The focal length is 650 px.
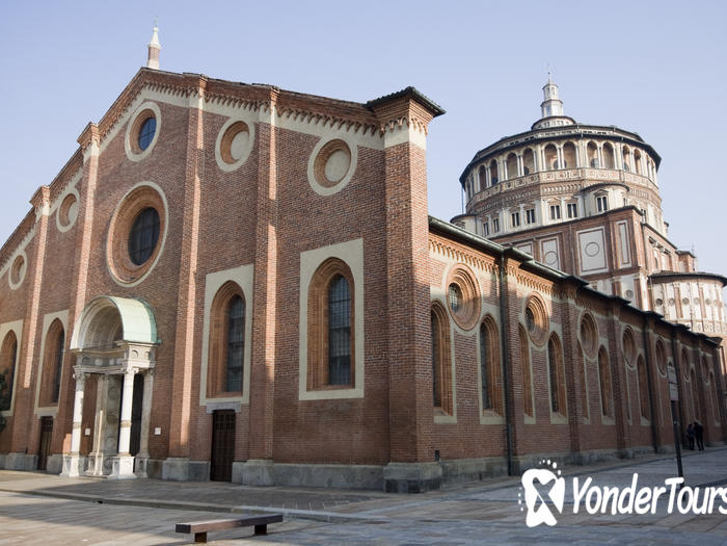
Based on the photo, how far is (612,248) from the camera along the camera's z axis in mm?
40344

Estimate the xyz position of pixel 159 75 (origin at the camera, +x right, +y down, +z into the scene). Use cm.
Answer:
(-732, -708, 2323)

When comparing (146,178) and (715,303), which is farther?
(715,303)

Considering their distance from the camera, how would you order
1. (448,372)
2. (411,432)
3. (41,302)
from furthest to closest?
(41,302) > (448,372) > (411,432)

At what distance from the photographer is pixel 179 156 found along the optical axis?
21.9 meters

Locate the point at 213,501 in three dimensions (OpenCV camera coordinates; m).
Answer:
(-3.05, 4.65, 13.17)

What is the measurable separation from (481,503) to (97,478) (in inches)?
527

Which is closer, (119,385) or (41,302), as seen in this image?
(119,385)

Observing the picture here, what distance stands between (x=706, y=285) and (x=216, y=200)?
3452 cm

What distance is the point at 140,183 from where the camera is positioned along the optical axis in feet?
76.1

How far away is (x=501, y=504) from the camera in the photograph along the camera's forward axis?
37.7 ft

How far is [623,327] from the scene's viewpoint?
28782mm

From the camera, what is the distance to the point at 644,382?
3038 centimetres

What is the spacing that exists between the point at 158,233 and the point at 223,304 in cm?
481

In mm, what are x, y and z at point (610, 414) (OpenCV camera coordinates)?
(10013, 5733, 26154)

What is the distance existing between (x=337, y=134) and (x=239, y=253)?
4566 mm

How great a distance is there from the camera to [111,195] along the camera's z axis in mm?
24406

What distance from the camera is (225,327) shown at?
19534 millimetres

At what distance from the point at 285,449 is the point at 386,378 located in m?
3.65

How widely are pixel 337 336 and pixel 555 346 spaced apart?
31.9ft

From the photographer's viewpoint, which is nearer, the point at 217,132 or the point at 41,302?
the point at 217,132

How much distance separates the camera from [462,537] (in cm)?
808

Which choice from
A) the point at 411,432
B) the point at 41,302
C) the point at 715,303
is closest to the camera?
the point at 411,432
